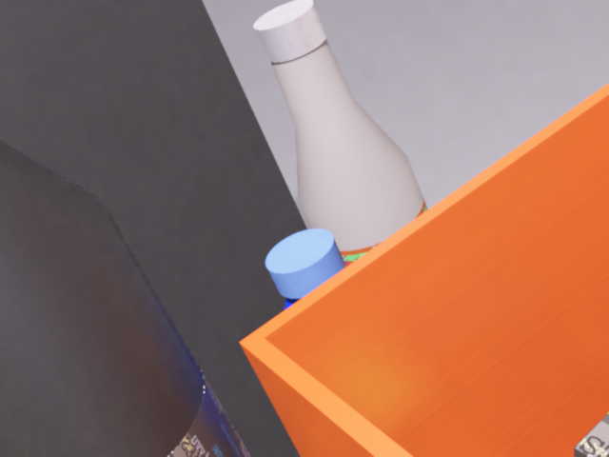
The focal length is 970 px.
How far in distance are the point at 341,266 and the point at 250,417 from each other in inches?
16.71

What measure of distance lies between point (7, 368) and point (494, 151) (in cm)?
228.3

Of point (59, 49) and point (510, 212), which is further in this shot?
point (59, 49)

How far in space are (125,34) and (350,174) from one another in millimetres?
275

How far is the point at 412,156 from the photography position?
8.688 feet

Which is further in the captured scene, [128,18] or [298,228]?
[298,228]

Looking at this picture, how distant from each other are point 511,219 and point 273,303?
423 millimetres

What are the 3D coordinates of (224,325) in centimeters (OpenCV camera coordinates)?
(-6.3, 7.6, 76.3)

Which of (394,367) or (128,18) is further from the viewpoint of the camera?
(128,18)

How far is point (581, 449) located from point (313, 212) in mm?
176

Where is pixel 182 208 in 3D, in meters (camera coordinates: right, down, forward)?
(-0.091, -0.015, 0.723)

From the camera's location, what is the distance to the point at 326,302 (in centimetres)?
35.8

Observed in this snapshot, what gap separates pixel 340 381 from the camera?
1.216 feet

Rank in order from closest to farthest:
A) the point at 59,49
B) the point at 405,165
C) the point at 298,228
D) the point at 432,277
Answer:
the point at 432,277, the point at 405,165, the point at 59,49, the point at 298,228

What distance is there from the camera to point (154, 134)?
700mm

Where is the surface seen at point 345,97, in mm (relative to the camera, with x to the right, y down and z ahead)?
(20, -63, 466)

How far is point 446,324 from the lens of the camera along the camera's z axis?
0.389 meters

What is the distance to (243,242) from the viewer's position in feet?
2.514

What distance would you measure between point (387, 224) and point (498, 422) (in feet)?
0.368

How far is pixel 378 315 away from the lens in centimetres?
37.1

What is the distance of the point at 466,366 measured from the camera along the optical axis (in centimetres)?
40.1

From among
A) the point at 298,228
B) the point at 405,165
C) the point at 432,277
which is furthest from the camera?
the point at 298,228

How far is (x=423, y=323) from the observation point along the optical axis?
15.09 inches
